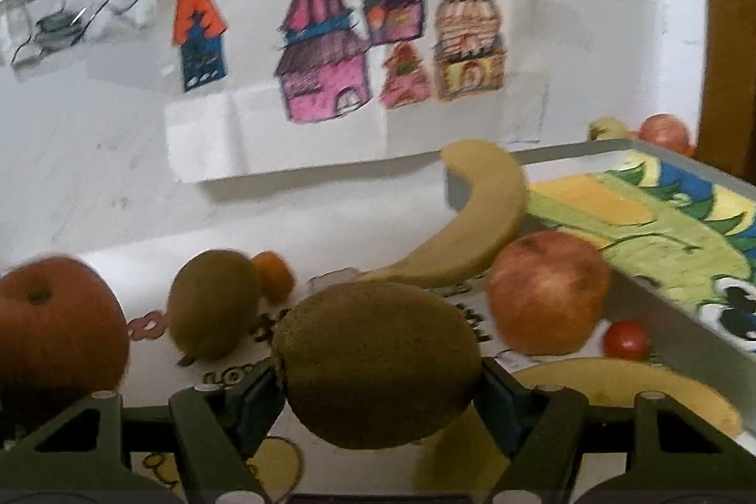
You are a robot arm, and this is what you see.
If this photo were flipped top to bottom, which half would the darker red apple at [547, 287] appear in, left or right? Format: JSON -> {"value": "right"}
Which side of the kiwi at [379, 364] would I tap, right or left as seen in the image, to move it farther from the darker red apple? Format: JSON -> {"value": "right"}
